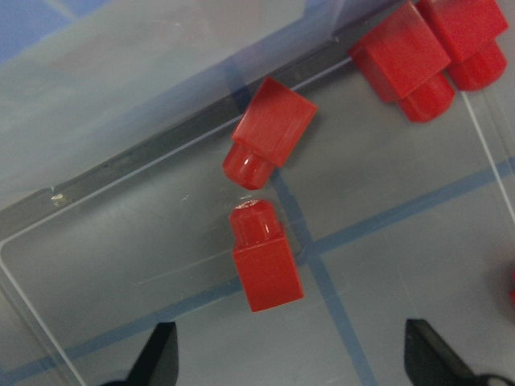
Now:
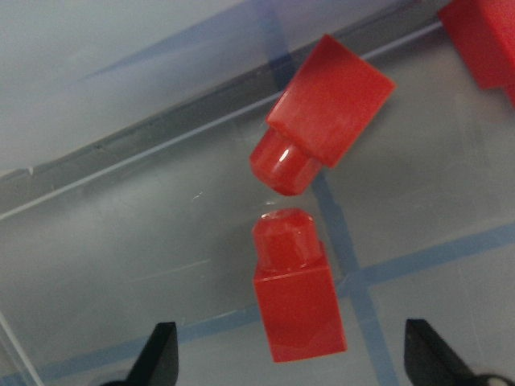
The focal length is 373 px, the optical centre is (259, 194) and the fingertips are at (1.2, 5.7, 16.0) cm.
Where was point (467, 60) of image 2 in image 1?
[371, 83]
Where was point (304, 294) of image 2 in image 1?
[269, 259]
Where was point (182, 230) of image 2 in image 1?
[176, 224]
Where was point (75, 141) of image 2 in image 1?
[88, 164]
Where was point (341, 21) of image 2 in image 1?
[282, 59]
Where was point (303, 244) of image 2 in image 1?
[266, 223]
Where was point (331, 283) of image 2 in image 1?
[287, 248]
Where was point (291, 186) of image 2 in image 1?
[254, 182]
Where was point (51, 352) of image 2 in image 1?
[77, 334]
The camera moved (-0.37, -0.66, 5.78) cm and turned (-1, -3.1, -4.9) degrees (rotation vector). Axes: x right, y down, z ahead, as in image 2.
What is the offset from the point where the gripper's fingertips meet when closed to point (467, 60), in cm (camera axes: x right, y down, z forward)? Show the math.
Same point in image 1: (371, 83)
Lens distortion: small
Corrected for the turn = (371, 83) rotated by (1, 3.1, 4.9) degrees = (404, 85)
Parallax in x = 404 - 467 = -63 px
Pixels from centre = 404 - 259 = 145 px
Depth = (focal length * move right - pixels from centre * move ahead) / parallax = (373 * (-0.37) - 145 * 5.78) / (-63) = (-138.01 - 838.1) / (-63) = -976.11 / (-63) = 15.5 cm
Right of the camera = (x - centre x) * depth / focal length = (467 - 259) * 15.5 / 373 = 8.6 cm
Down from the camera = (y - centre y) * depth / focal length = (60 - 194) * 15.5 / 373 = -5.6 cm
Offset = (right, down, depth) - fingertips = (8.6, -5.6, 15.5) - (1.2, 5.7, 16.0) = (7.4, -11.3, -0.5) cm
Is that point where the fingertips would close? no
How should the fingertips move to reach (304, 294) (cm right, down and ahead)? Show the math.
Same point in image 1: (269, 259)
Lens distortion: small
Corrected for the turn = (269, 259) rotated by (1, 3.1, 4.9) degrees = (284, 254)
Parallax in y = 254 - 294 = -40 px
Pixels from centre = 254 - 194 = 60 px
Depth = (focal length * move down - pixels from centre * move ahead) / parallax = (373 * (-0.66) - 60 * 5.78) / (-40) = (-246.18 - 346.8) / (-40) = -592.98 / (-40) = 14.8 cm
Right of the camera = (x - centre x) * depth / focal length = (304 - 259) * 14.8 / 373 = 1.8 cm
Down from the camera = (y - centre y) * depth / focal length = (294 - 194) * 14.8 / 373 = 4.0 cm
Offset = (right, down, depth) - fingertips = (1.8, 4.0, 14.8) - (1.2, 5.7, 16.0) = (0.6, -1.7, -1.2) cm
Is that point where the fingertips would close? no
